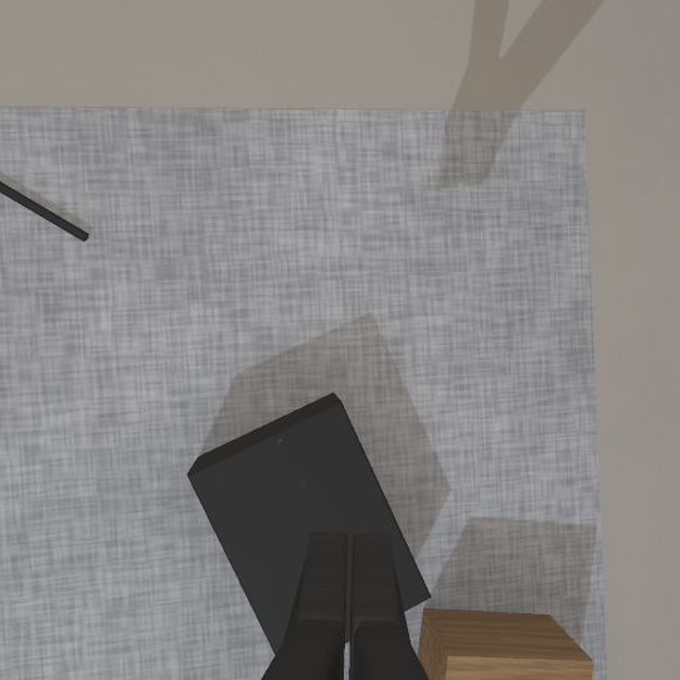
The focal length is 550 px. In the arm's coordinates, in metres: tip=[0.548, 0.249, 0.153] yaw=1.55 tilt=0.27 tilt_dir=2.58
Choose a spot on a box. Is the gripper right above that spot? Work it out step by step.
Box: pixel (292, 500)
Spot straight below the gripper: (322, 479)
Error right in the image ≈ -0.010 m
Error up in the image ≈ -0.007 m
Image right, in the arm's axes = (cos(yaw), sin(yaw)) = (cos(1.55), sin(1.55)) = (0.021, 1.000)
Image up, in the arm's axes = (-sin(yaw), cos(yaw)) = (-1.000, 0.021)
Move = error right * image right + error up * image up = -0.010 * (0.021, 1.000) + (-0.007) * (-1.000, 0.021) = (0.007, -0.010) m
Goal = tip + move = (0.548, 0.249) + (0.007, -0.010) = (0.555, 0.239) m
Distance to move = sqrt(0.007^2 + (-0.010)^2) = 0.012 m
Lined up (within 0.02 m)? 0.012 < 0.02, so yes
